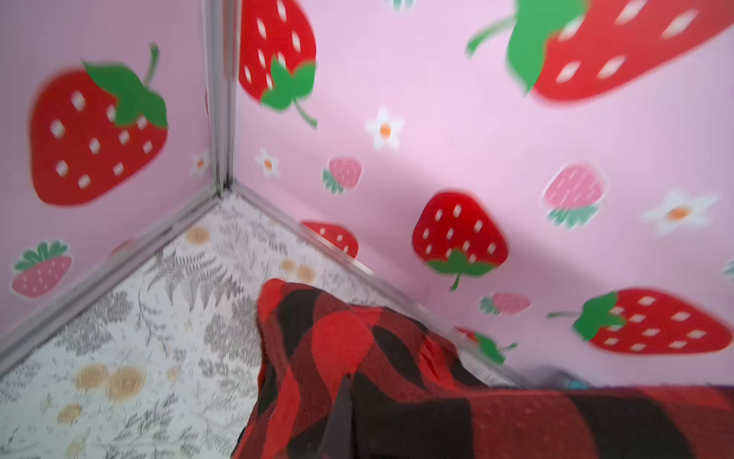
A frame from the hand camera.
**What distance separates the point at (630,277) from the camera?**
Around 36.9cm.

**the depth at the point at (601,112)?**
Its depth is about 27.7cm.

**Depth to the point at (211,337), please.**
It's roughly 40.2cm from the lens.

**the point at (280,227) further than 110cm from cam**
No

